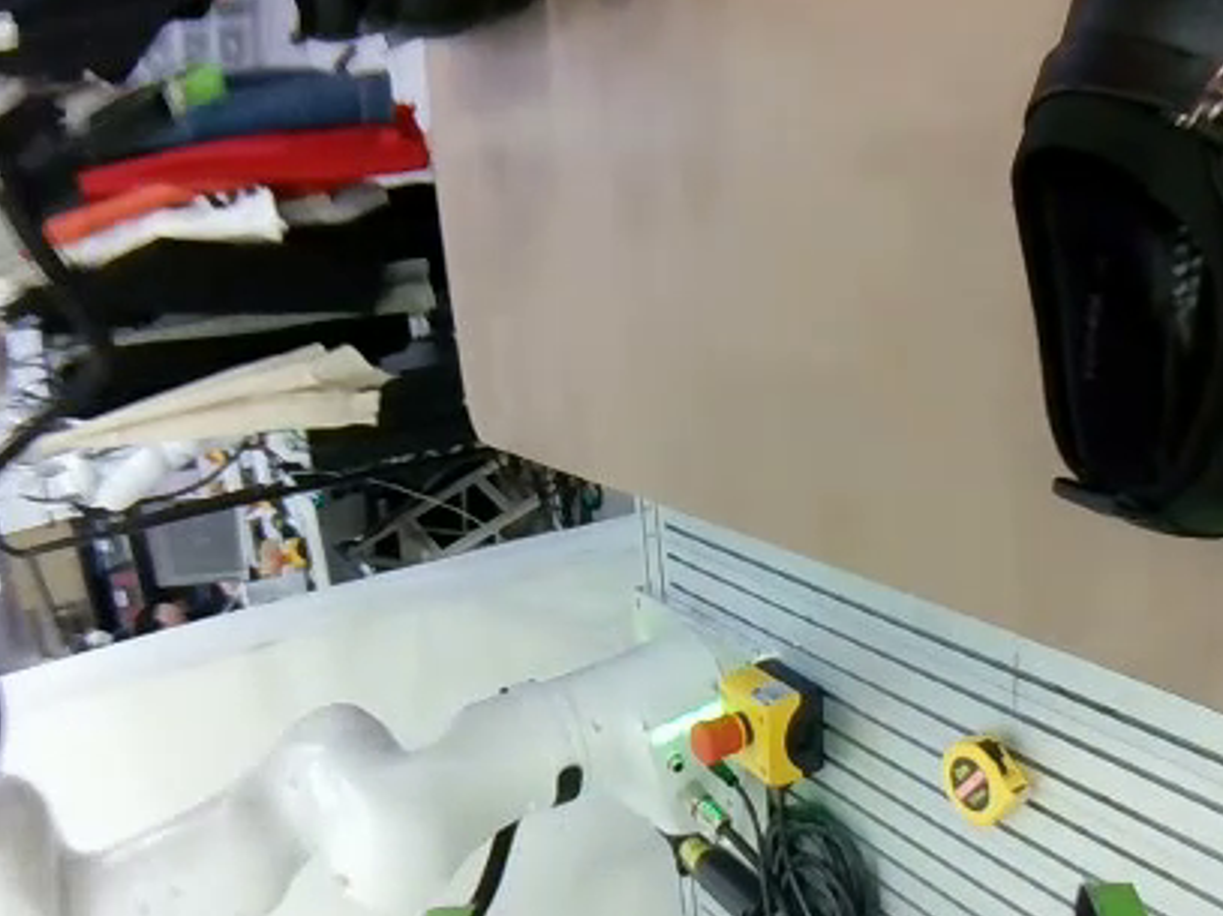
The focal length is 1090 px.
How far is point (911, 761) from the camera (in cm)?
80.9
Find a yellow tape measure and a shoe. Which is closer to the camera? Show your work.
Yellow tape measure: pixel (987, 782), depth ≈ 70.4 cm
Shoe: pixel (1188, 166), depth ≈ 25.2 cm
Compare the depths: 25.2 < 70.4
Closer to the camera: shoe
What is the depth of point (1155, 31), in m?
0.255
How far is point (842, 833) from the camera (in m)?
0.917
